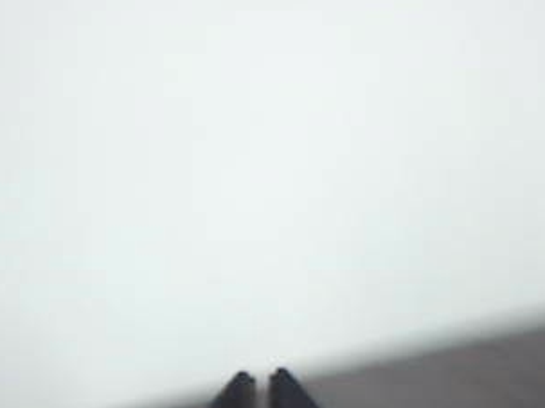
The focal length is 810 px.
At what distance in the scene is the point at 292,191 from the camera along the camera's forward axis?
77.4cm

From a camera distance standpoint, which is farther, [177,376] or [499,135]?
[499,135]

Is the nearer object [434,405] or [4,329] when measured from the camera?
[4,329]

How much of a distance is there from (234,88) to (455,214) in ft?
0.925

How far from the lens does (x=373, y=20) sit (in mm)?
765

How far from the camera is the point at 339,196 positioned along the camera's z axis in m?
0.796

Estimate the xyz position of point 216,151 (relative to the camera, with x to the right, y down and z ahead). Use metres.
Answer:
(-0.050, -0.047, 0.735)

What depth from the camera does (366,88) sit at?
0.779 metres

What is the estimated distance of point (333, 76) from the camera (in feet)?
2.504

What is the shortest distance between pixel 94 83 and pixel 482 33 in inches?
15.25

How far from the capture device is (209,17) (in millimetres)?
705

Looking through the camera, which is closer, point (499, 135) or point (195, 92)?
point (195, 92)

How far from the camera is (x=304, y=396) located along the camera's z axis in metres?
0.111

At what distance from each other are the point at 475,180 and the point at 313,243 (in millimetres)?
191

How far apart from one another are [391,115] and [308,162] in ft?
0.317

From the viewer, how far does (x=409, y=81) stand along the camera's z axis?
795mm

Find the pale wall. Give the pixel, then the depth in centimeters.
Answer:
[250,72], 73.1 centimeters

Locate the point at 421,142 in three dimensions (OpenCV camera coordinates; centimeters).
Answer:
(14.9, -6.1, 81.7)
